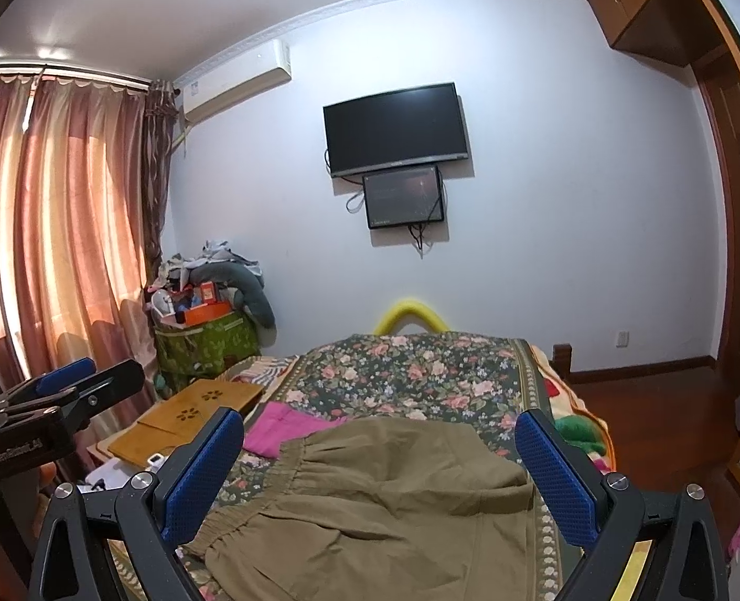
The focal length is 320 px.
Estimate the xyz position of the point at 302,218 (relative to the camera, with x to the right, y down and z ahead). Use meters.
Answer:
(-0.396, -0.484, 1.838)

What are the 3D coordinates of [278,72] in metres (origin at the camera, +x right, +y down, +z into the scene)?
(-0.563, -1.410, 1.576)

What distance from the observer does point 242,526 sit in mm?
286

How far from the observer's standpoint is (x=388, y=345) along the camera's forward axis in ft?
3.37

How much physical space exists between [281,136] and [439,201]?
1055 mm

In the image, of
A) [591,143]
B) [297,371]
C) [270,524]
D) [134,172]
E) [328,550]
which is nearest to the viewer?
[328,550]

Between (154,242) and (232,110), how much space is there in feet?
3.48

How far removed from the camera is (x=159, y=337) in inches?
69.03

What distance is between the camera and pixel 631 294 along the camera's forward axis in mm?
1397

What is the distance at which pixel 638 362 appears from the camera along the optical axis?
4.747ft

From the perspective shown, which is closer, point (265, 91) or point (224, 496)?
point (224, 496)

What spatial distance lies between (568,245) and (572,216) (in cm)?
15.8

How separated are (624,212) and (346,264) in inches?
63.97

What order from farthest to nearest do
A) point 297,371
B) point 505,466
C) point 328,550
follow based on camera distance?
1. point 297,371
2. point 505,466
3. point 328,550

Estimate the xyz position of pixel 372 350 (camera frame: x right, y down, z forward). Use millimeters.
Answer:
(6, 156, 1020)

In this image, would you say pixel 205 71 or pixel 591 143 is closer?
pixel 591 143

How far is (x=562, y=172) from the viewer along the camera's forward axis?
4.563 ft

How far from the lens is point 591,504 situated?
0.187 ft

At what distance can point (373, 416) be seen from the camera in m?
0.58

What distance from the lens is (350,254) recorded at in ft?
5.93

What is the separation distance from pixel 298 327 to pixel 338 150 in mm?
1083

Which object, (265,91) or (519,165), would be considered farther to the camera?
(265,91)

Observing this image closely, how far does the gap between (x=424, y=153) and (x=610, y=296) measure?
1.27 metres
